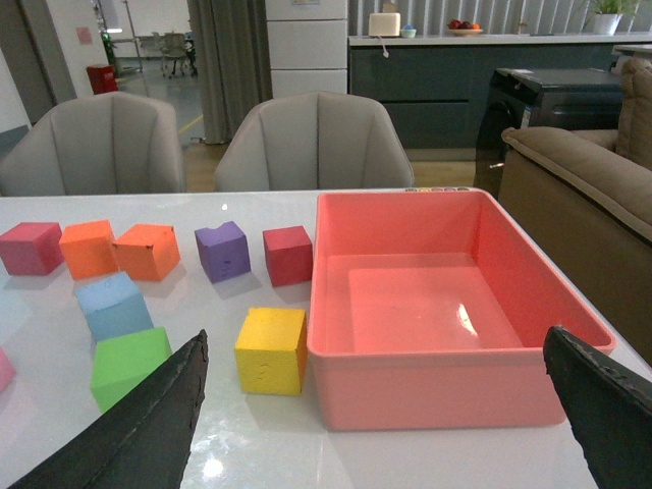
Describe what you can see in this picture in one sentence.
Several coloured blocks and an empty pink bin sit on a white table, with grey chairs, a brown sofa and a kitchen-like area behind, and two dark gripper fingers at the lower edges.
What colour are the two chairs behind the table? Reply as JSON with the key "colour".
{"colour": "grey"}
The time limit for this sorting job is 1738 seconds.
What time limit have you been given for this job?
1738 seconds
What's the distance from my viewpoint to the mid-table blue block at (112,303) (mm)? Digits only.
437
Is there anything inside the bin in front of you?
No, it's empty.
